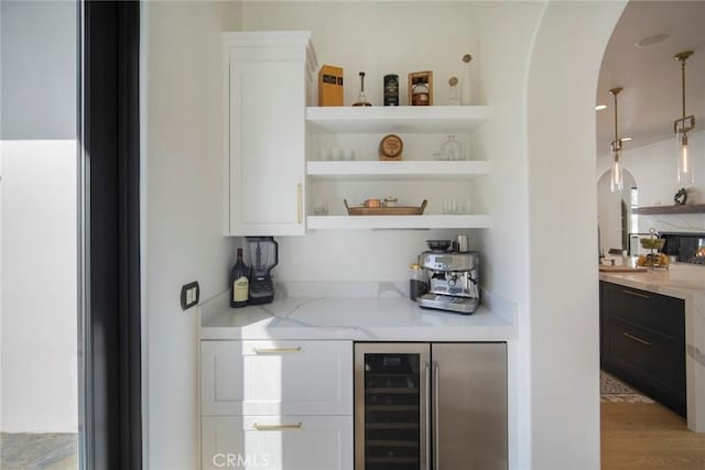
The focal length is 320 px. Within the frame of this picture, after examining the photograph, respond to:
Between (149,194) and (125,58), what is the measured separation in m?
0.47

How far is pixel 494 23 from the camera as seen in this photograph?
5.41 ft

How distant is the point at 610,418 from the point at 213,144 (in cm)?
318

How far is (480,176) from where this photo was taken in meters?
1.85

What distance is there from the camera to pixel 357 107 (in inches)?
70.0

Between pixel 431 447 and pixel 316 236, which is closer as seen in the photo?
pixel 431 447

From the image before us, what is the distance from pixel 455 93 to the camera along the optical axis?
190cm

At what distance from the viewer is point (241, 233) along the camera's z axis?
1753 mm

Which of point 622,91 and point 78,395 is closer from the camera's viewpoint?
point 78,395

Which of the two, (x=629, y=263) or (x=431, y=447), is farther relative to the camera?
(x=629, y=263)

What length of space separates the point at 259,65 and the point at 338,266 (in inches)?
48.9

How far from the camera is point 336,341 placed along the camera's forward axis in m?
1.45

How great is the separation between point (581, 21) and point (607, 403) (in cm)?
272

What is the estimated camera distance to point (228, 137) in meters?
1.73

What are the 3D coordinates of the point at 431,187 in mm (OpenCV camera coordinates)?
(507, -305, 2066)

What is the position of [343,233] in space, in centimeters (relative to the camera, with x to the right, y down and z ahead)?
(-6, -1, 207)

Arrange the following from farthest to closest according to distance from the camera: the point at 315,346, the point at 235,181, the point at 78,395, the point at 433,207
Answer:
1. the point at 433,207
2. the point at 235,181
3. the point at 315,346
4. the point at 78,395

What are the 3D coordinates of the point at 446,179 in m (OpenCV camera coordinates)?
(0.60, -0.35, 2.03)

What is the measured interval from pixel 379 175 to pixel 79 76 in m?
1.31

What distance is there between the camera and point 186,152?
138 cm

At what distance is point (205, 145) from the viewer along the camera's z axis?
1547 millimetres

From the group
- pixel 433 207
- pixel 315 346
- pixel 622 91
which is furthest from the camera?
pixel 622 91

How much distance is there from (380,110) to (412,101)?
231 millimetres
